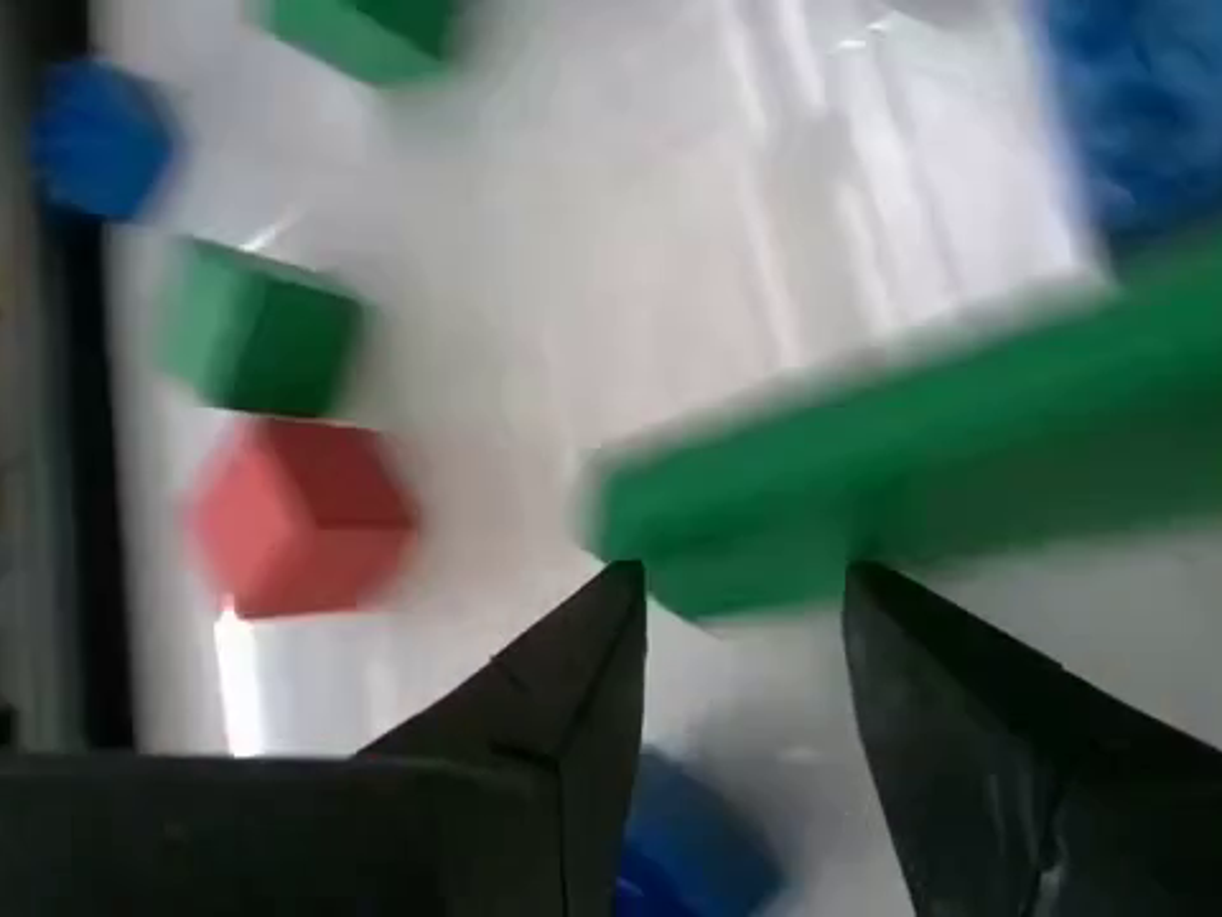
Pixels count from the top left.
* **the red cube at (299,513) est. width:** 45 mm
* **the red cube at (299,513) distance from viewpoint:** 152 mm
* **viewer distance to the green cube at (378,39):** 165 mm
